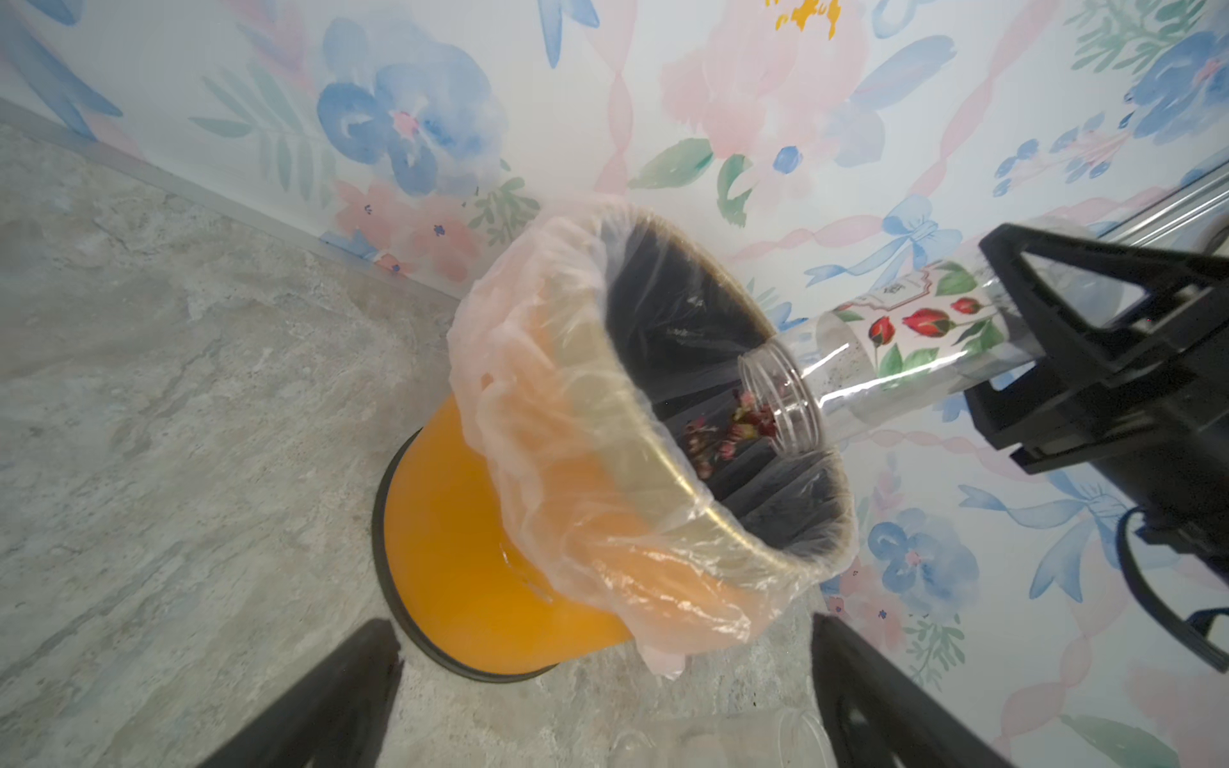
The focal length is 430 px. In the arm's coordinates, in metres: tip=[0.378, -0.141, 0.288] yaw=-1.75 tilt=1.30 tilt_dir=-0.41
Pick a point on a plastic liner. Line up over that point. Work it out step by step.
Plastic liner: pixel (603, 329)
Spot straight below the gripper: (317, 748)
Gap right in the image ≈ 0.004 m
Gap up in the image ≈ 0.106 m
Image right, in the arm's axes = (cos(yaw), sin(yaw)) = (cos(-1.75), sin(-1.75)) = (-0.178, -0.984)
Image up, in the arm's axes = (-sin(yaw), cos(yaw)) = (0.984, -0.178)
Move = gap right × image right + gap up × image up = 0.004 × (-0.178, -0.984) + 0.106 × (0.984, -0.178) = (0.104, -0.023) m
New position = tip + move = (0.378, -0.141) + (0.104, -0.023) = (0.482, -0.164) m
Length of the move = √(0.104² + (-0.023)²) = 0.107 m
Lined up before moving (within 0.02 m)? 0.107 ≥ 0.02, so no
